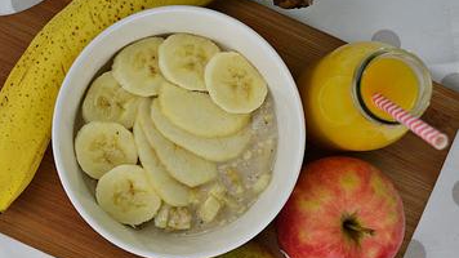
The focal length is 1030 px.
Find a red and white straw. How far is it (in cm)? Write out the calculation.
Location: (411, 123)
Opposite edges: (373, 96), (446, 145)
Size in pixels = sqrt((446 - 373)^2 + (145 - 96)^2) = 88 px
True size ≈ 4.4 cm
Depth = focal length * true size / size in pixels = 1030 * 4.4 / 88 = 51.5 cm
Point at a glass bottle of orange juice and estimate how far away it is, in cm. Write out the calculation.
Location: (355, 92)
Opposite edges: (306, 119), (426, 69)
Size in pixels = sqrt((426 - 306)^2 + (119 - 69)^2) = 130 px
True size ≈ 7.3 cm
Depth = focal length * true size / size in pixels = 1030 * 7.3 / 130 = 57.8 cm
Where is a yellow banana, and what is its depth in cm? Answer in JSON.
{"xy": [70, 38], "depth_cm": 61.8}
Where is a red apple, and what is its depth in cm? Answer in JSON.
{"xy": [341, 221], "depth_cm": 59.9}
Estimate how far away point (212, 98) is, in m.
0.614
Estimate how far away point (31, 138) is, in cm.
61.6
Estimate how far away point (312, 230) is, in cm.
60.0
